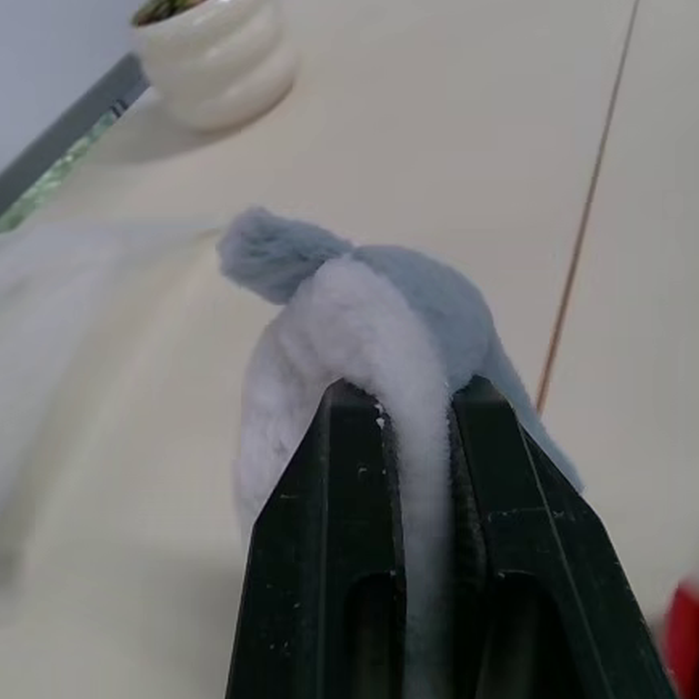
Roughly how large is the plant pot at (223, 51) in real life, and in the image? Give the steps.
Real span ~ 9.6 cm
Edges: (160, 92), (279, 16)
Span in the image = sqrt((279 - 160)**2 + (92 - 16)**2) = 141 px
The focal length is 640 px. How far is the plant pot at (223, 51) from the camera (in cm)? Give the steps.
Depth = focal length * real span / span in the image = 640 * 9.6 / 141 = 43.6 cm
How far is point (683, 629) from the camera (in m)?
0.140
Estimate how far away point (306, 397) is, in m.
0.090
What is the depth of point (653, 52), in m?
0.313
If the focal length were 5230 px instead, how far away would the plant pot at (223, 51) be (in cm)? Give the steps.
Depth = focal length * real span / span in the image = 5230 * 9.6 / 141 = 356.1 cm
